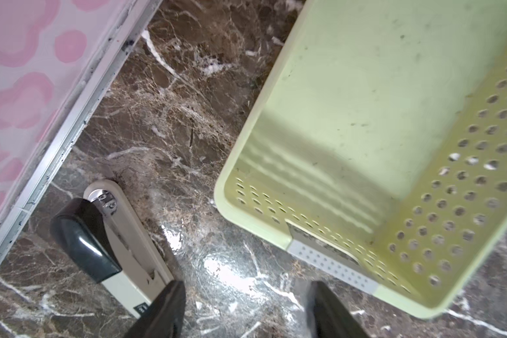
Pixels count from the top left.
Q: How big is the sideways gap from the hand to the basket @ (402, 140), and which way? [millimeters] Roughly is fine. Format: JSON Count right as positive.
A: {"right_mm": 168}
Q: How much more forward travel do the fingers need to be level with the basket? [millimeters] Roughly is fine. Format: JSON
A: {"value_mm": 162}
